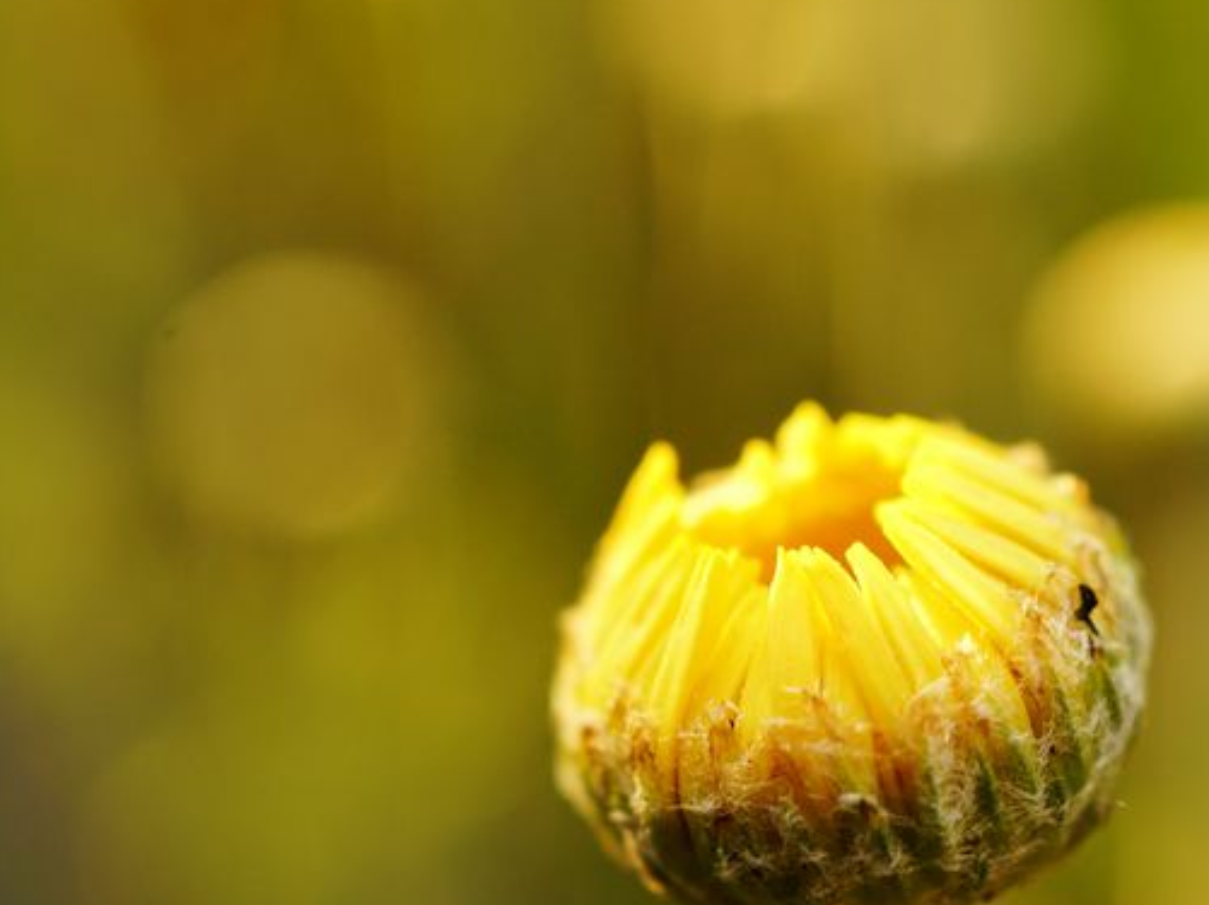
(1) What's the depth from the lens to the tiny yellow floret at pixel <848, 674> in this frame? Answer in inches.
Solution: ~2.9 inches
